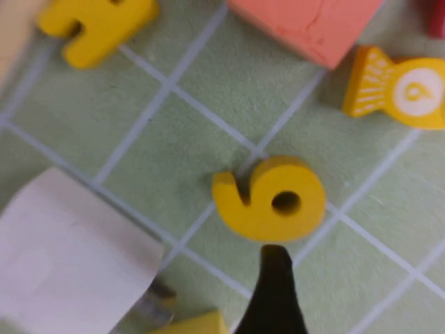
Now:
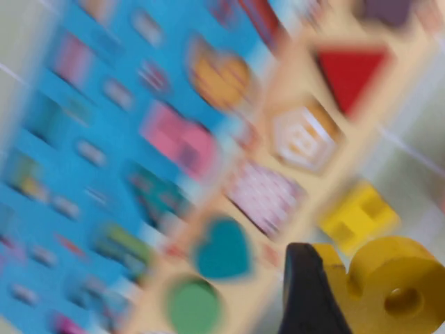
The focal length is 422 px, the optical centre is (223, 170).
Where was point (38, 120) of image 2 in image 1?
out of view
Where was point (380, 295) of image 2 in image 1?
moved
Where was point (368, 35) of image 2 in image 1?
out of view
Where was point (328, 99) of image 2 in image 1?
out of view
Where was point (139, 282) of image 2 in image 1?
out of view
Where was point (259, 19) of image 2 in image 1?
out of view
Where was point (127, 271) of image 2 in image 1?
out of view
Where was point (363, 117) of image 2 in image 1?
out of view
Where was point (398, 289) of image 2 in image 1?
moved
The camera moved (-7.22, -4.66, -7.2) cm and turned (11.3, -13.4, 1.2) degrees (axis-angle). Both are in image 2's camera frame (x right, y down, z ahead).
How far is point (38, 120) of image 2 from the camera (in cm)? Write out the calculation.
Same point in image 1: out of view, so can't triangulate
Depth by eye ~ 25.5 cm
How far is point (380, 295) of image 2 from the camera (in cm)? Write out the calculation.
Same point in image 1: it moved, so can't triangulate
Depth by eye ~ 11.6 cm
